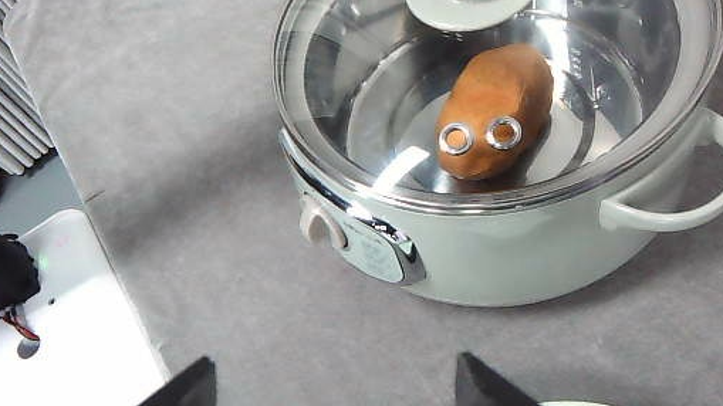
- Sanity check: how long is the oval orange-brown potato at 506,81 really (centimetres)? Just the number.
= 9.0
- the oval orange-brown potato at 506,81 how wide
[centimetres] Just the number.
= 5.9
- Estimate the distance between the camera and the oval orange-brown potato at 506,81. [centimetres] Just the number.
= 37.5
